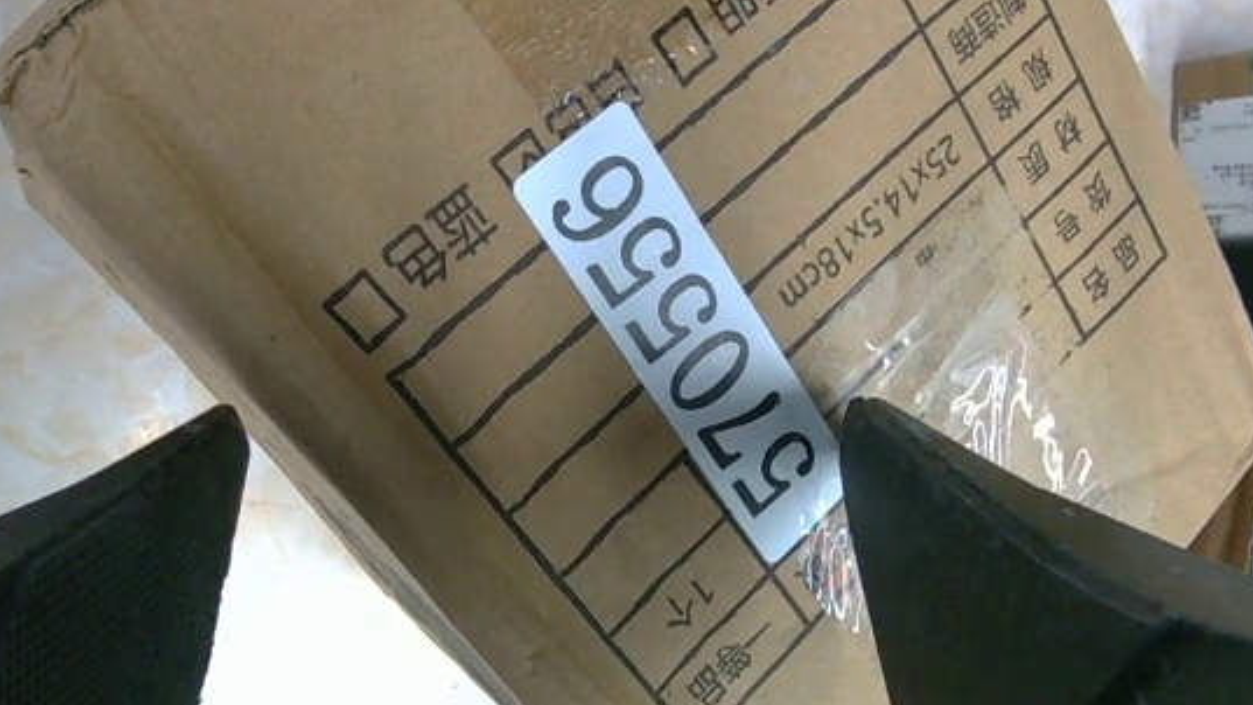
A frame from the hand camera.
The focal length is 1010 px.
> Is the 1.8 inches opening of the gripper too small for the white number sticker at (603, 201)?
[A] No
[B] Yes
A
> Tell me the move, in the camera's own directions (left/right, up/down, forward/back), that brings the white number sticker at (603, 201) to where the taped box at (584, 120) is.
Left 0.1 inches; up 0.4 inches; back 0.1 inches
